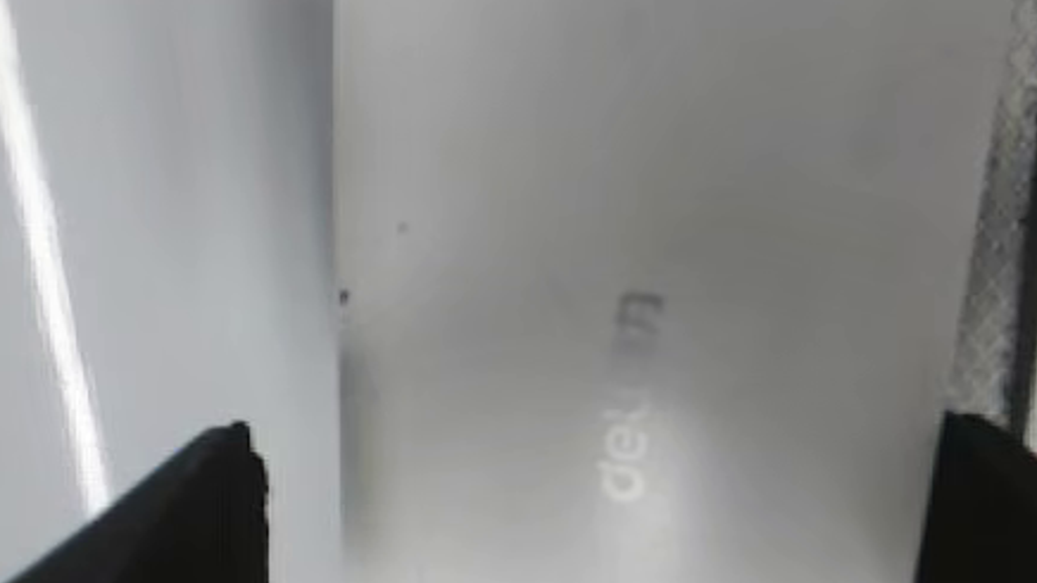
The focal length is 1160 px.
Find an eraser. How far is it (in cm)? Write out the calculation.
Location: (662, 272)
Edges: (338, 295), (962, 295)
Size in pixels = 962 - 338 = 624 px
Actual size ≈ 5.9 cm
Depth = focal length × actual size / size in pixels = 1160 × 5.9 / 624 = 11.0 cm
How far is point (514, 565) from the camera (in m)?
0.119
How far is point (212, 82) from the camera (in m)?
0.158
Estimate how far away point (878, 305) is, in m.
0.107
